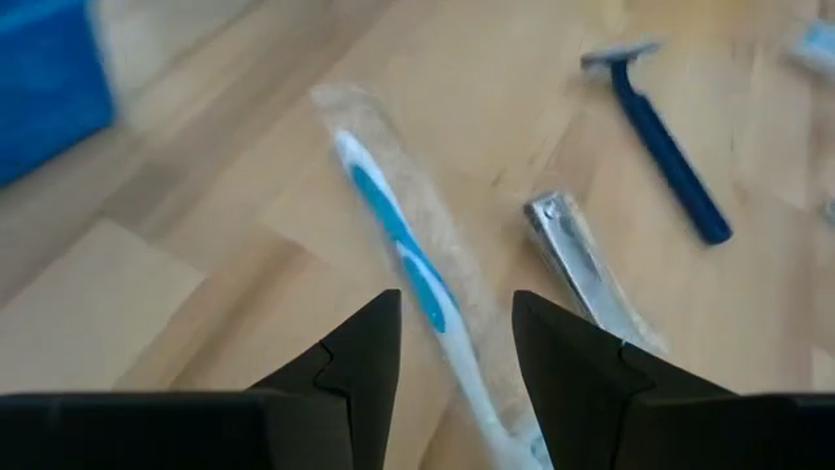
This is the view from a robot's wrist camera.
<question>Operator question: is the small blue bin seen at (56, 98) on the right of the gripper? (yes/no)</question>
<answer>No</answer>
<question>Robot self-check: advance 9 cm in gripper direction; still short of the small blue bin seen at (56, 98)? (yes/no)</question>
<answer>No</answer>
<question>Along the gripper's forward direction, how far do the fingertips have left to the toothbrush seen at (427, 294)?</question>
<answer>38 mm</answer>
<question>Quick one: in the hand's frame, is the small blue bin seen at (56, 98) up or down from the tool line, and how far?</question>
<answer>Up: 52 mm</answer>
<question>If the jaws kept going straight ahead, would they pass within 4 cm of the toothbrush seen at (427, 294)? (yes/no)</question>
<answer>Yes</answer>
